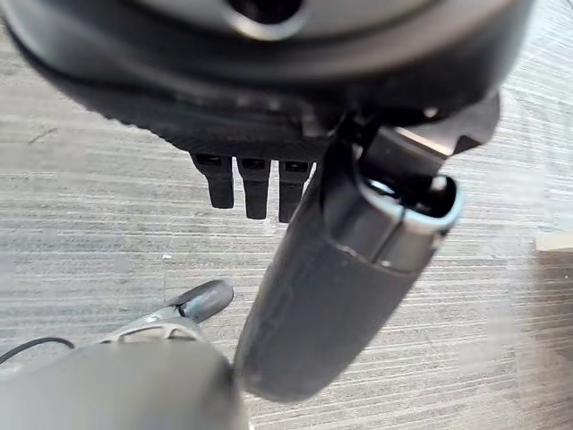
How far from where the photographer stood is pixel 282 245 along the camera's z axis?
0.07 m

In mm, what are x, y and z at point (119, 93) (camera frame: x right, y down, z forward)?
(-31, -23, 48)

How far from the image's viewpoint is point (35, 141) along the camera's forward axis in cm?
56.8

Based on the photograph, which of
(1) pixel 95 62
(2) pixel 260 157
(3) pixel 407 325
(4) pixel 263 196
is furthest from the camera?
(3) pixel 407 325

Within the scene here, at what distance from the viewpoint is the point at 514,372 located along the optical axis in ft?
2.59

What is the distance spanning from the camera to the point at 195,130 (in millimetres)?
60

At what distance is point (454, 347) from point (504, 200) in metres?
0.50

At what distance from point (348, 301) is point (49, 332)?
700mm

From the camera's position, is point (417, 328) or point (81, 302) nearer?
point (81, 302)

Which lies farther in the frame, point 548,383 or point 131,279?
point 548,383

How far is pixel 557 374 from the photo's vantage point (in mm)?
829

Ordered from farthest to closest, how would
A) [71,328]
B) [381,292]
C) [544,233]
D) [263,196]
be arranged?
1. [544,233]
2. [71,328]
3. [263,196]
4. [381,292]

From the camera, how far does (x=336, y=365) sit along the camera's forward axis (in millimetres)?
77

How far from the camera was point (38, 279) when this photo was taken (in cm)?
53.3

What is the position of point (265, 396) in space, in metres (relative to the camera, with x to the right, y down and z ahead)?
(-0.011, 0.058, 0.094)

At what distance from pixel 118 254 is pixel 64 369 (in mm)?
516

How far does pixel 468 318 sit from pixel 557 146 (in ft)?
2.51

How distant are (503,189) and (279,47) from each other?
1089 millimetres

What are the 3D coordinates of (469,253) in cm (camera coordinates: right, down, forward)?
(51.5, 8.4, 81.2)

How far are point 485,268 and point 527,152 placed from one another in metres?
0.47

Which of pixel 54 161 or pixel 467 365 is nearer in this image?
pixel 54 161

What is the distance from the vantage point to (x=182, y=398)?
0.400 feet

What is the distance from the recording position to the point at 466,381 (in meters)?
0.75
